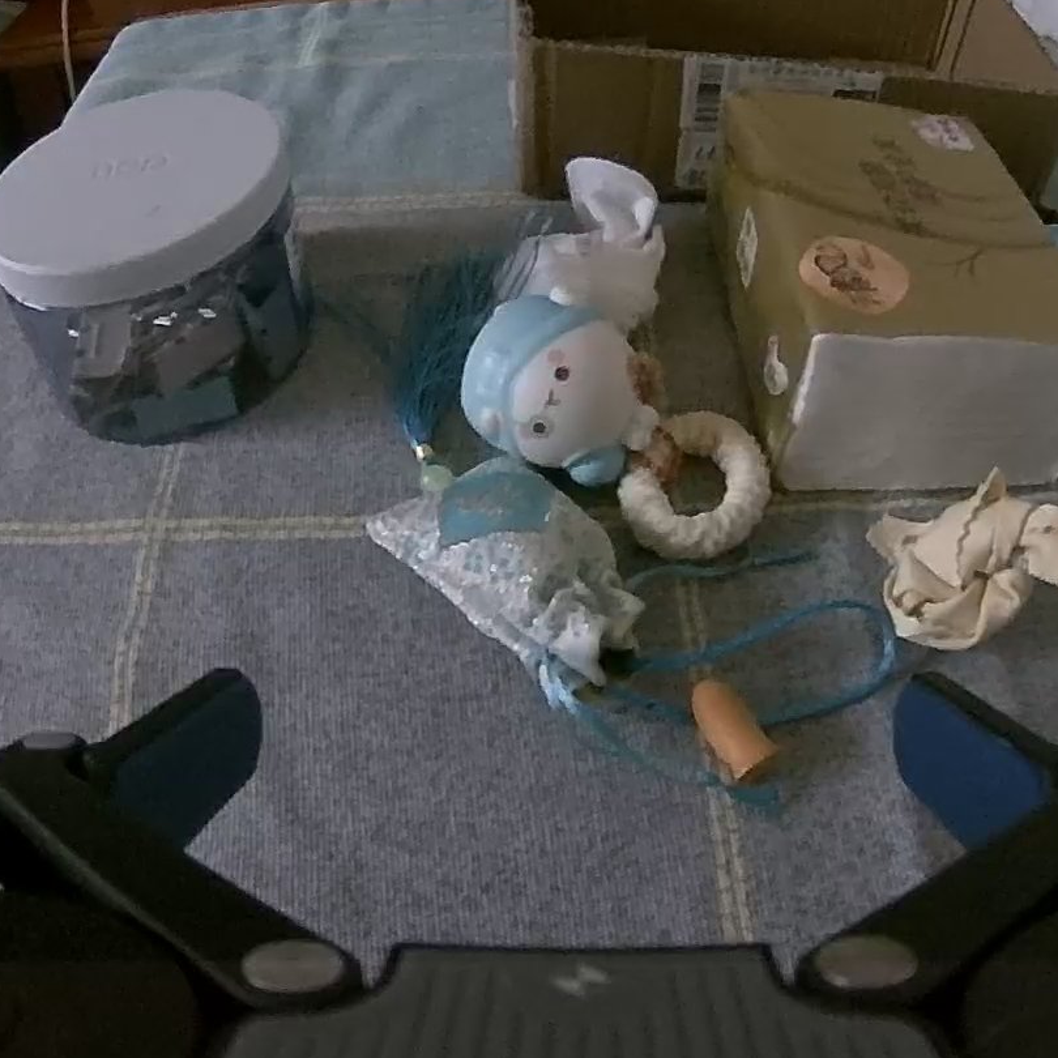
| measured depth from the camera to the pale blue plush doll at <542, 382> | 245 millimetres. |
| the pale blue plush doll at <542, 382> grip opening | 52 millimetres. |
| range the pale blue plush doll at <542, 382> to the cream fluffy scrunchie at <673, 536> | 51 millimetres. |
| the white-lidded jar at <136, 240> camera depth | 234 millimetres. |
